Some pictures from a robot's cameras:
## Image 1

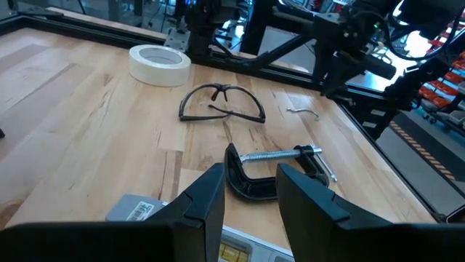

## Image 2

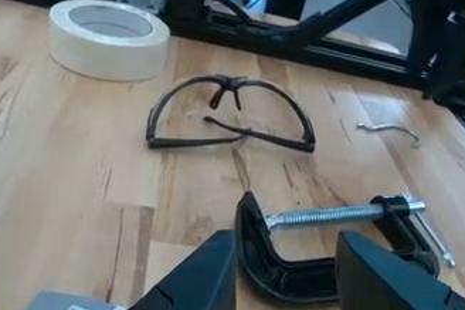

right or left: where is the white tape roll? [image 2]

left

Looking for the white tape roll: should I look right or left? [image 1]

left

